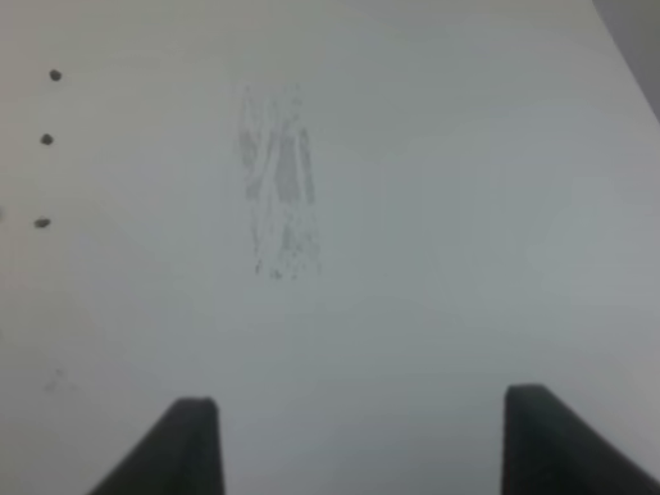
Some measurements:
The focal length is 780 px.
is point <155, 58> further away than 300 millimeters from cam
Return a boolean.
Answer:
True
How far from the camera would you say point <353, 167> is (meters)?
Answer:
0.494 meters.
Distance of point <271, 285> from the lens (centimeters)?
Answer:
43.1 centimeters.
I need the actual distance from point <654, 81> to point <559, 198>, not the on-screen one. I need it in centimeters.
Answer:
19.7 centimeters.
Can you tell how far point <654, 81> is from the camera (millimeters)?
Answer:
616 millimeters.
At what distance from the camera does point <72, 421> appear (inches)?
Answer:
14.8 inches.
